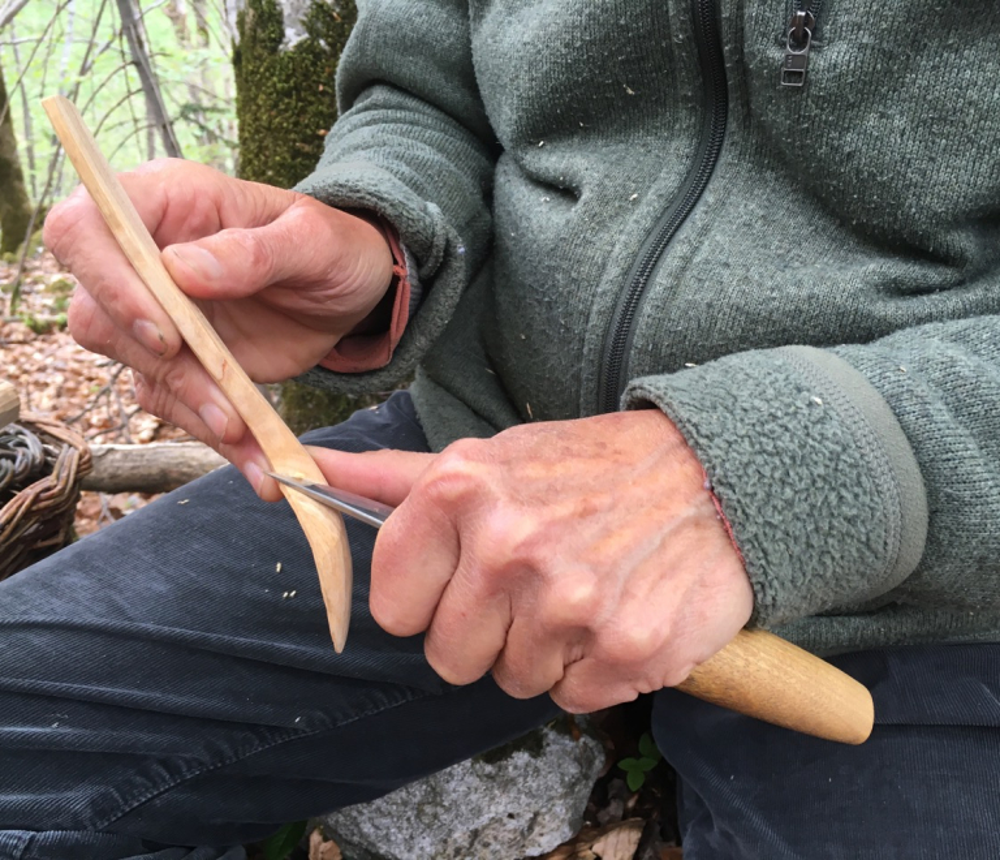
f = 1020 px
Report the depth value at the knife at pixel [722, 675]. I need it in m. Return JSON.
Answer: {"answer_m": 0.276}
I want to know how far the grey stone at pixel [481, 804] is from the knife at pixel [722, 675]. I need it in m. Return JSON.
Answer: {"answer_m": 0.267}
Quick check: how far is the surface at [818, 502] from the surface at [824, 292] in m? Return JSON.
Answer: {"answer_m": 0.105}
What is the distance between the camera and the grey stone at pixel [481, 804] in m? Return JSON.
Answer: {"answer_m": 0.505}
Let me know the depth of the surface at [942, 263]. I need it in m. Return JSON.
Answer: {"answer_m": 0.347}
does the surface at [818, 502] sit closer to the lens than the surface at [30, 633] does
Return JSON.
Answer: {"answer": true}
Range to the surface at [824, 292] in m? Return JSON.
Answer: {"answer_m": 0.347}
